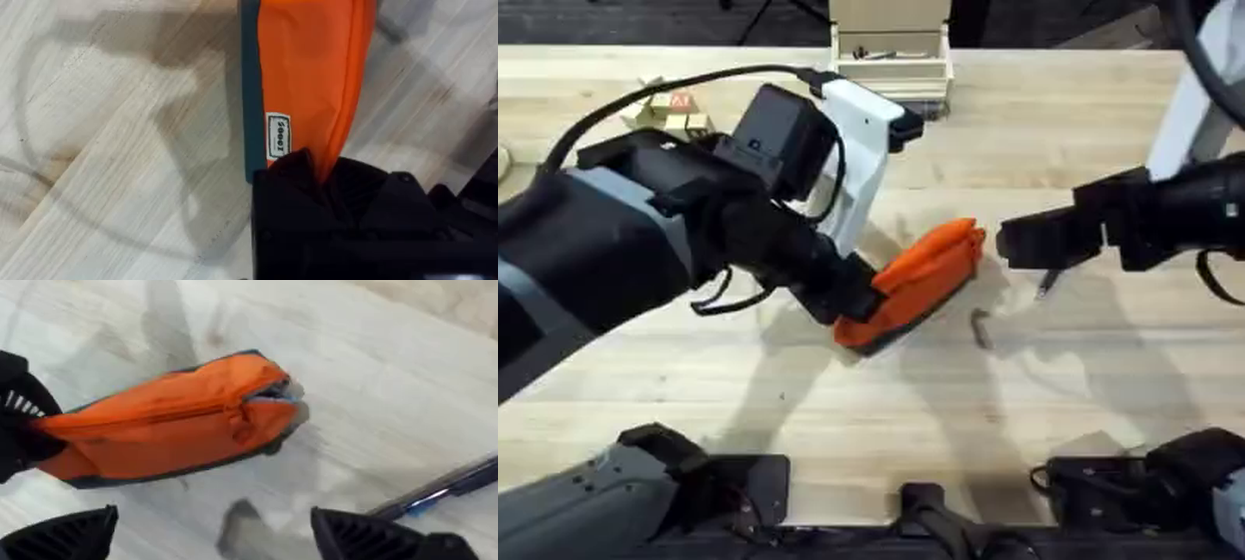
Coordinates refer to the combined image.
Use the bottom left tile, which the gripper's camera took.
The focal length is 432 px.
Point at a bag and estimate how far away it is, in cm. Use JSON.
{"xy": [169, 425], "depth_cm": 30.7}
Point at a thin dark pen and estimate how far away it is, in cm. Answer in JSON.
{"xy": [451, 481], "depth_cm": 32.4}
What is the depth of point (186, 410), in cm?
29.6
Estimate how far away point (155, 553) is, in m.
0.403
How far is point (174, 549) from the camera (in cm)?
39.7
